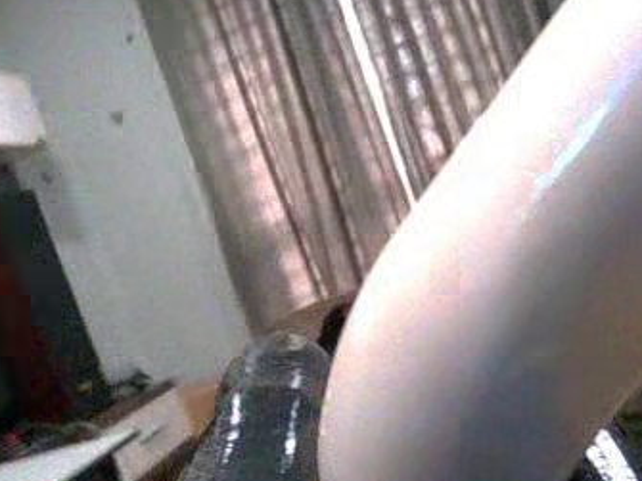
**Question:** What's the distance between the surface at [386, 435] and the surface at [439, 213]?
**Answer:** 1.8 cm.

**Question:** From where this photo was taken, how far away is the surface at [439, 213]?
(a) 3.5 cm (b) 6.1 cm
**Answer:** b

**Question:** Work out how far the surface at [491, 424] is from the camera's viewpoint.
(a) 3.7 cm (b) 13.3 cm (c) 8.7 cm (d) 5.7 cm
**Answer:** d

**Question:** Depth of the surface at [539, 288] from the viewer?
(a) 5.6 cm (b) 3.5 cm
**Answer:** a

**Question:** Say the depth of the surface at [501, 219].
(a) 2.9 cm (b) 11.6 cm (c) 5.8 cm
**Answer:** c

